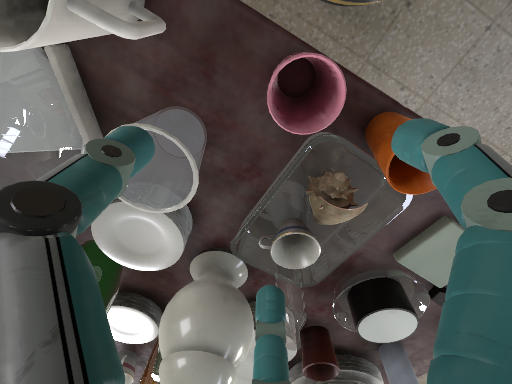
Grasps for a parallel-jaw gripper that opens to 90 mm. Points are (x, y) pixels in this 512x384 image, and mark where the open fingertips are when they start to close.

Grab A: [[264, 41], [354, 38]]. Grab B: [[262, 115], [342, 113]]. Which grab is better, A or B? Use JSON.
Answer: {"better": "B", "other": "slips"}

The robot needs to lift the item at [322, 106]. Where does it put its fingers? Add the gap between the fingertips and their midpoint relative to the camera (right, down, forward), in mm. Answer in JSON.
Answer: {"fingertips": [[269, 123], [348, 96]], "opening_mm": 88, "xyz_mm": [56, -90, 296]}

